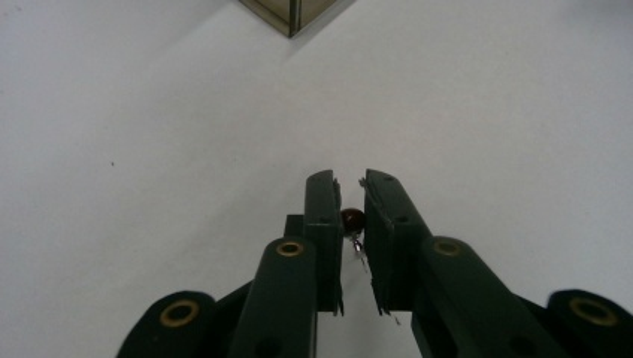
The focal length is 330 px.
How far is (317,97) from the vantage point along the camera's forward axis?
15.8 centimetres

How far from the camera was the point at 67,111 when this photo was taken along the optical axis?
14.6cm

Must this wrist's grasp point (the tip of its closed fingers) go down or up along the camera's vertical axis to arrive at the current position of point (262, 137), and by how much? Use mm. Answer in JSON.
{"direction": "up", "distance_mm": 26}

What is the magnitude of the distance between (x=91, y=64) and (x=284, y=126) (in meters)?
0.101

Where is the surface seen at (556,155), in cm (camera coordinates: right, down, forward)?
(11.4, -1.1, 15.3)

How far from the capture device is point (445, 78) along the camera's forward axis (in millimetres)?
168

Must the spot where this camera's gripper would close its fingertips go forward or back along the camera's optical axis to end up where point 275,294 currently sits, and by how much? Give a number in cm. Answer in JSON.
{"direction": "back", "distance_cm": 5.8}

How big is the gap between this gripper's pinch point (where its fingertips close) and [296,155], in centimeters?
4.0

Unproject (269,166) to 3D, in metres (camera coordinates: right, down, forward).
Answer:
(-0.021, -0.006, 0.142)

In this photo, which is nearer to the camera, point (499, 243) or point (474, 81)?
point (499, 243)

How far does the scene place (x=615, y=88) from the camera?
0.565ft

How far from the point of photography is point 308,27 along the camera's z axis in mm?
176

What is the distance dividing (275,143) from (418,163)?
6.5 centimetres

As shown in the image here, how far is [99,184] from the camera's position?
5.27 inches

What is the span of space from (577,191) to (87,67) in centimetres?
23.8

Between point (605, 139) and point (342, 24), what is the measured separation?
146 millimetres

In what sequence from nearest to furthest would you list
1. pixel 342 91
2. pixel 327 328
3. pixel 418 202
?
pixel 327 328, pixel 418 202, pixel 342 91

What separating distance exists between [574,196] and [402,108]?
0.087m

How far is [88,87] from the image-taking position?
0.152m

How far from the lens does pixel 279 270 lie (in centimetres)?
6.2

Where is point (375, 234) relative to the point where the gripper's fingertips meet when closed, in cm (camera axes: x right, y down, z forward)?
(0.5, 0.7, -3.0)

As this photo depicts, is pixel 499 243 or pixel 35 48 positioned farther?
pixel 35 48

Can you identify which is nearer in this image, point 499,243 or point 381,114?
point 499,243

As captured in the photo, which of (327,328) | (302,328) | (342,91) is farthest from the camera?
(342,91)

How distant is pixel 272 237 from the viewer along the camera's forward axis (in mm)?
129

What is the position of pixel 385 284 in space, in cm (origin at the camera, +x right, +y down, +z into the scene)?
(1.6, 2.5, 7.7)
